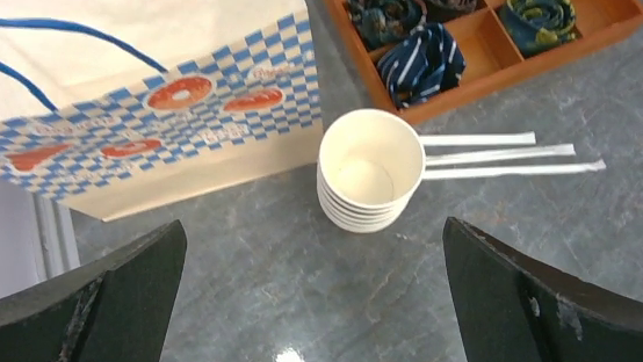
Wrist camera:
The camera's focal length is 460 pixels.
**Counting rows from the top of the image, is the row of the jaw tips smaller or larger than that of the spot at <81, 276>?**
smaller

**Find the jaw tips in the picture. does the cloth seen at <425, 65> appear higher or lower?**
higher

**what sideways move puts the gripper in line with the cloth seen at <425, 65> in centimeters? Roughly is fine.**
12 to the right

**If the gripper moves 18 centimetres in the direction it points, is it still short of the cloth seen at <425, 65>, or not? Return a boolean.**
true

